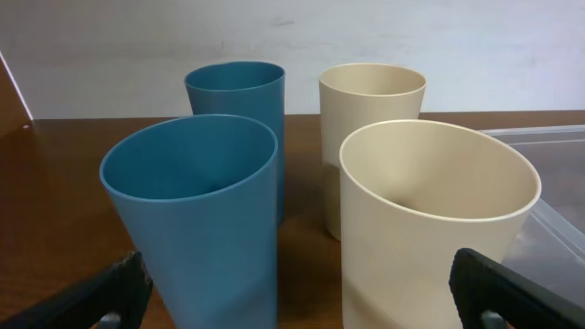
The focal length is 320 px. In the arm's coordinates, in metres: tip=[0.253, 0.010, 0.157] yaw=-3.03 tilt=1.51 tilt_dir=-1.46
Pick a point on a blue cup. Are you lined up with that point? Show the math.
Blue cup: pixel (188, 172)
Going straight down, the gripper lands: below the picture
Error right in the picture ≈ -0.075 m
Error up in the picture ≈ 0.109 m
Picture right, in the arm's axes = (cos(yaw), sin(yaw)) = (cos(-3.03), sin(-3.03)) = (-0.994, -0.111)
Picture up, in the arm's axes = (-sin(yaw), cos(yaw)) = (0.111, -0.994)
Move = error right · picture right + error up · picture up = -0.075 · (-0.994, -0.111) + 0.109 · (0.111, -0.994) = (0.087, -0.100) m
Target = tip + move = (0.253, 0.010) + (0.087, -0.100) = (0.340, -0.090) m
Length of the move = √(0.087² + (-0.100)²) = 0.133 m
Lined up (within 0.02 m)? 0.133 ≥ 0.02, so no
